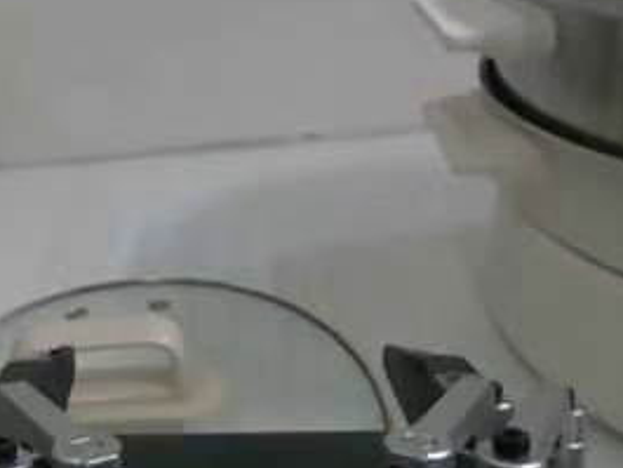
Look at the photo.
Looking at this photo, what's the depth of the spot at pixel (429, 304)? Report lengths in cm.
Close to 50.0 cm.
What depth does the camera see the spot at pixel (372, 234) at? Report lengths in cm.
The camera is 57.5 cm from the spot at pixel (372, 234).
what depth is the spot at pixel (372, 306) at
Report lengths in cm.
Roughly 49.9 cm from the viewpoint.
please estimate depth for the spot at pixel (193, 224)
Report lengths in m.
The depth is 0.598 m.
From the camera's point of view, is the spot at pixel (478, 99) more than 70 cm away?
no
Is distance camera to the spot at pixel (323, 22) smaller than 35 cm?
no
